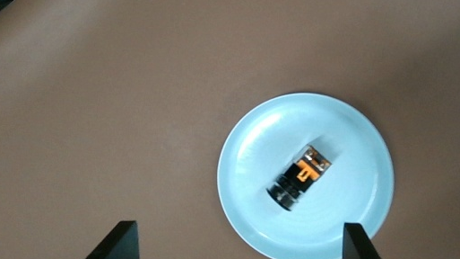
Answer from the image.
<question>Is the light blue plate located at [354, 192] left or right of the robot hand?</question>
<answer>right</answer>
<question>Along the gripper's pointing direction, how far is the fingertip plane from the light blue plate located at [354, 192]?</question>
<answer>20.3 cm</answer>
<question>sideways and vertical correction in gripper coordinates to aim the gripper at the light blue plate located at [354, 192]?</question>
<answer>10.8 cm to the right and 4.3 cm down</answer>
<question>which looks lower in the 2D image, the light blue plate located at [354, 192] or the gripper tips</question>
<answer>the gripper tips</answer>
